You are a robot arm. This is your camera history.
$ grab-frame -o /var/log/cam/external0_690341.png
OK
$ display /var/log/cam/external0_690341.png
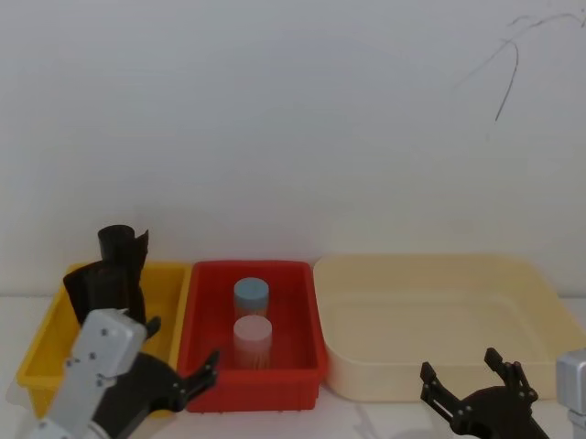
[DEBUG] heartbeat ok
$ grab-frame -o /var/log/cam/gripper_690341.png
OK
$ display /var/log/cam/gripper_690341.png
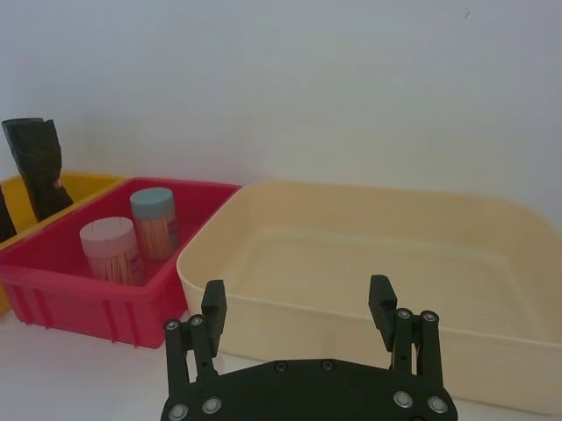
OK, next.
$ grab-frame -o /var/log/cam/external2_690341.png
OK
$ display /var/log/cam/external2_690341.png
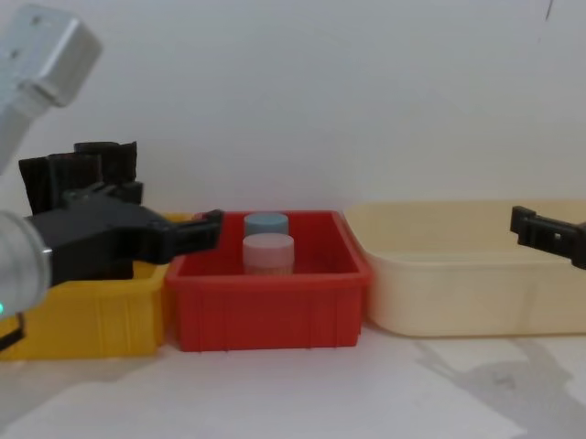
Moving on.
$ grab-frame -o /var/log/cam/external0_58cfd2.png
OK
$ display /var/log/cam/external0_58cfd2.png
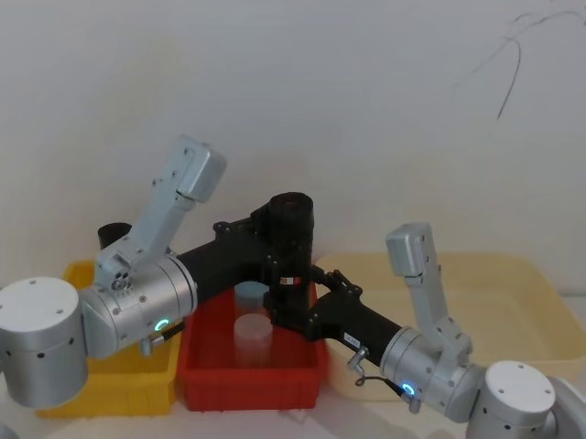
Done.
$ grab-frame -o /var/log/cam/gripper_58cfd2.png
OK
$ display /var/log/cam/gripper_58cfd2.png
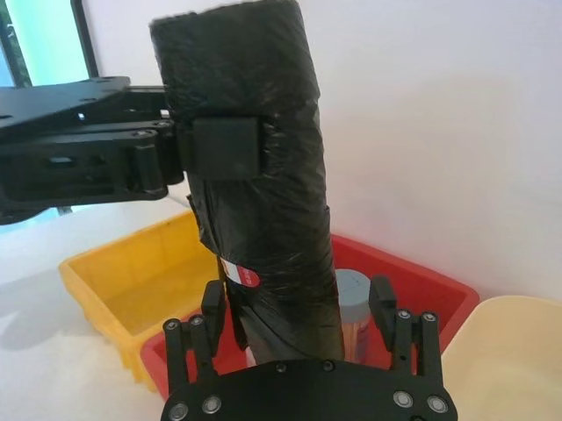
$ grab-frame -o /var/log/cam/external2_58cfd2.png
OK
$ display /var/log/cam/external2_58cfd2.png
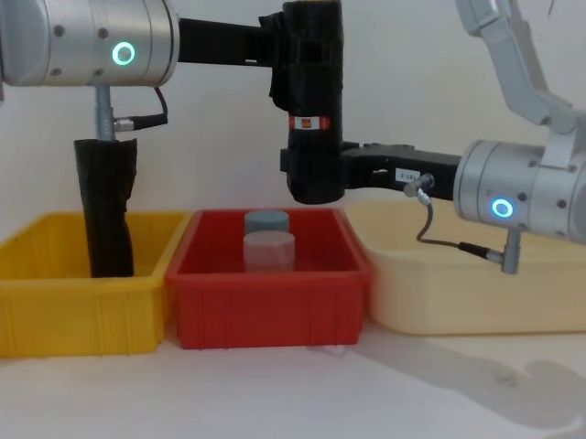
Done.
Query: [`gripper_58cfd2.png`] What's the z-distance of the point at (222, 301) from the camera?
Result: That's 16.2 cm.
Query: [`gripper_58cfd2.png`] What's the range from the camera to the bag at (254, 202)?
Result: Roughly 11.3 cm from the viewpoint.
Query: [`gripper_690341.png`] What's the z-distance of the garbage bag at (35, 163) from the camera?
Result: Estimated at 40.7 cm.
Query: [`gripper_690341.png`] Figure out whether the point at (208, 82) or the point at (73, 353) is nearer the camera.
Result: That would be the point at (73, 353).
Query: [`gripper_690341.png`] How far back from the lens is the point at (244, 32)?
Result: Roughly 41.4 cm.
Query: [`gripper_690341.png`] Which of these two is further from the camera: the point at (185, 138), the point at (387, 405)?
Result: That's the point at (185, 138).
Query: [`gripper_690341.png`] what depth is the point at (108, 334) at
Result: Estimated at 32.5 cm.
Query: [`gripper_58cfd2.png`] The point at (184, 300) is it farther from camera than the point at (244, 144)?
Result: yes
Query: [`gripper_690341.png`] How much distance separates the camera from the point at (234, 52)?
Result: The point at (234, 52) sits about 42.8 cm away.
